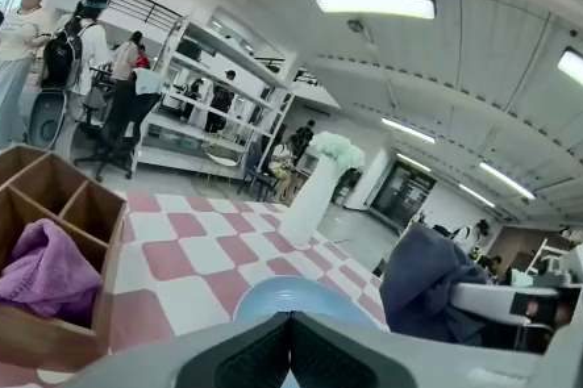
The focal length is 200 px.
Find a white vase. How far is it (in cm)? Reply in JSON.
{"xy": [305, 212], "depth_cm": 50.6}
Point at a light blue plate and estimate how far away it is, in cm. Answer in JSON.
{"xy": [279, 293], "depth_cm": 30.0}
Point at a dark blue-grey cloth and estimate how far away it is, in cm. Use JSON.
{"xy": [425, 263], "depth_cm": 16.6}
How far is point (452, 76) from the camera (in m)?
1.865
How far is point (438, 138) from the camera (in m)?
3.600
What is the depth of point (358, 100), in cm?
409.3
